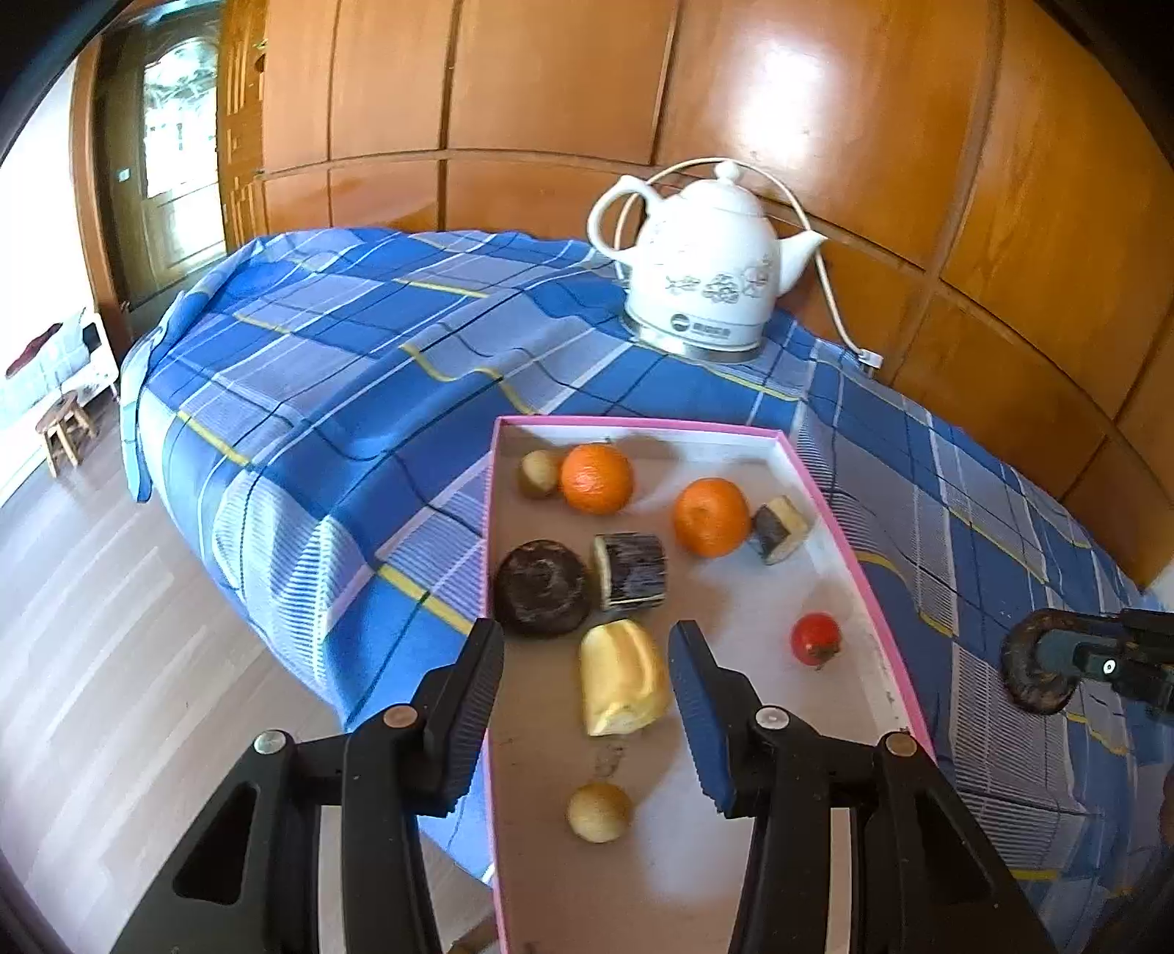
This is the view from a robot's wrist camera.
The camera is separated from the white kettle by 34 centimetres.
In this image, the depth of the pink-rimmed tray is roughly 12 centimetres.
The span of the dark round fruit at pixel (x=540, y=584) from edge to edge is 4 centimetres.
